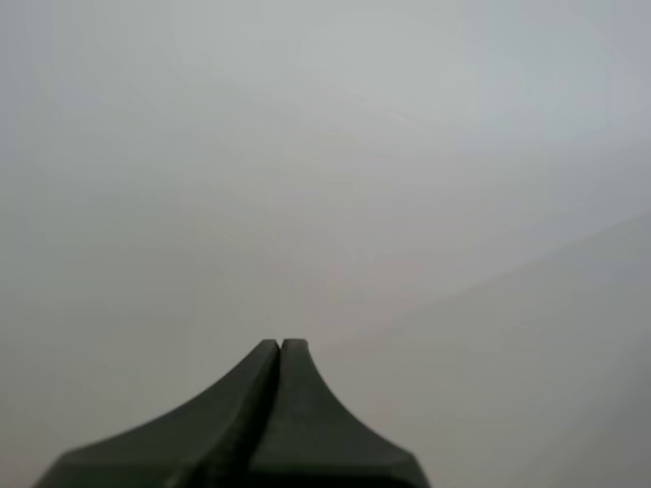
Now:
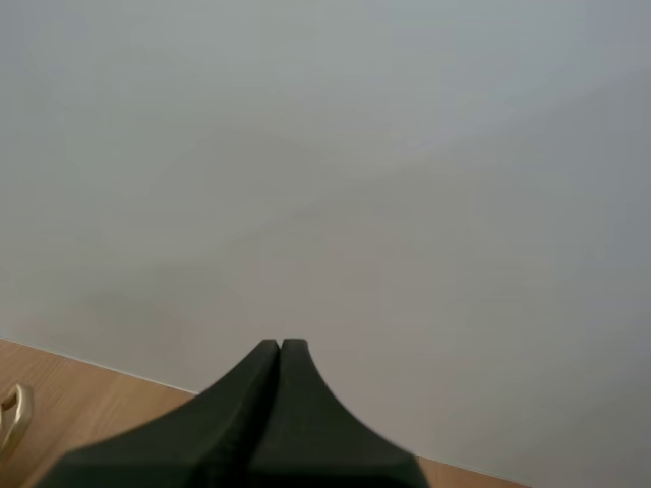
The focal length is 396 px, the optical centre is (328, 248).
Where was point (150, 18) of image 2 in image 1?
[89, 246]
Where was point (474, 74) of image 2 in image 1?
[352, 290]
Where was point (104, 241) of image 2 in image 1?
[13, 432]
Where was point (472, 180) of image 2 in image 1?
[360, 366]
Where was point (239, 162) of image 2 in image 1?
[161, 356]
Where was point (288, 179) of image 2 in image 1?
[205, 369]
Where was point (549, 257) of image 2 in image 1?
[430, 425]
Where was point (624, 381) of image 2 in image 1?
out of view
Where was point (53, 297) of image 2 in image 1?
out of view
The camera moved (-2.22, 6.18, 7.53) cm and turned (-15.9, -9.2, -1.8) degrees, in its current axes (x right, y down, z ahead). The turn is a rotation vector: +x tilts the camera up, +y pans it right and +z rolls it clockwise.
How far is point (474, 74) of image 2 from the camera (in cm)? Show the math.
Match in image 1: (352, 290)
Lens distortion: small
Corrected for the turn = (352, 290) rotated by (15.9, 9.2, 1.8) degrees = (418, 181)
Shift in y = 181 - 74 = 107 px
Pixels from centre = 181 - 248 = -67 px
Depth = (focal length × move down - pixels from centre × move ahead) / shift = (396 × 6.18 - (-67) × 7.53) / 107 = (2447.28 - (-504.51)) / 107 = 2951.79 / 107 = 27.6 cm
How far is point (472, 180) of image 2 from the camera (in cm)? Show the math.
Match in image 1: (360, 366)
Lens distortion: small
Corrected for the turn = (360, 366) rotated by (15.9, 9.2, 1.8) degrees = (421, 256)
Shift in y = 256 - 180 = 76 px
Pixels from centre = 256 - 248 = 8 px
Depth = (focal length × move down - pixels from centre × move ahead) / shift = (396 × 6.18 - 8 × 7.53) / 76 = (2447.28 - 60.24) / 76 = 2387.04 / 76 = 31.4 cm
